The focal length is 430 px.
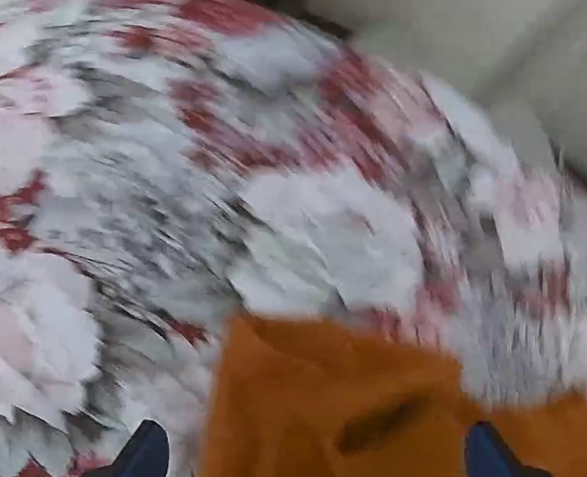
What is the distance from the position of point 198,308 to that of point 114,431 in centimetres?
6.7

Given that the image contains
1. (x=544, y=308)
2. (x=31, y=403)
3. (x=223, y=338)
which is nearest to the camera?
(x=31, y=403)

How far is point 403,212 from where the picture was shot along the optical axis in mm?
237

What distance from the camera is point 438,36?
599 millimetres

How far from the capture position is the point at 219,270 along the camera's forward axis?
0.665 feet

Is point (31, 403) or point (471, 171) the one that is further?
point (471, 171)

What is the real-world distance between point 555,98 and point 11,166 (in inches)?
27.89

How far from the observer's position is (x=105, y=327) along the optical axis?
0.169 m

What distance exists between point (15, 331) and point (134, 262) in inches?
2.47

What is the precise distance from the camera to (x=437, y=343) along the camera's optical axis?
0.716 feet

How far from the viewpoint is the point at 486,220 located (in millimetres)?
253

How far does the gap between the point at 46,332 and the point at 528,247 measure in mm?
280

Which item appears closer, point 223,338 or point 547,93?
point 223,338

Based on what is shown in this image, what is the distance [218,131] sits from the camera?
216 mm

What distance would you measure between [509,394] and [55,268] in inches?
9.61

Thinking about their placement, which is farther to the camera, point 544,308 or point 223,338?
point 544,308

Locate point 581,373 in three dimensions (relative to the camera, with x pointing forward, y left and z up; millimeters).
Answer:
(230, -190, -81)

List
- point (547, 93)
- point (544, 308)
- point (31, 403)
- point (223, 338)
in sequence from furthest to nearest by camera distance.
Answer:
point (547, 93), point (544, 308), point (223, 338), point (31, 403)

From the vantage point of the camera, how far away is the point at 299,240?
8.56 inches

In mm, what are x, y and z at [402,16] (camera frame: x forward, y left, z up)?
(596, -160, 352)

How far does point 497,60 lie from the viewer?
579 mm

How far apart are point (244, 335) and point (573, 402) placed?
210mm

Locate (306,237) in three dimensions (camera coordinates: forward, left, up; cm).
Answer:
(21.9, -0.6, 0.0)
